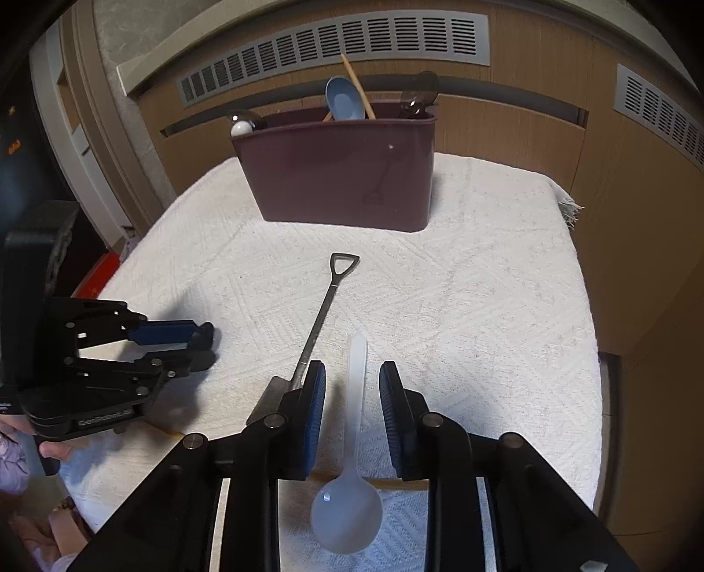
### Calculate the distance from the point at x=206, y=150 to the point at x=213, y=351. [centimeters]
About 54.2 cm.

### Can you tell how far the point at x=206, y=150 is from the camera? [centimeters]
The camera is 49.4 cm from the point at x=206, y=150.

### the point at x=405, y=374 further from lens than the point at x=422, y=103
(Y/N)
N

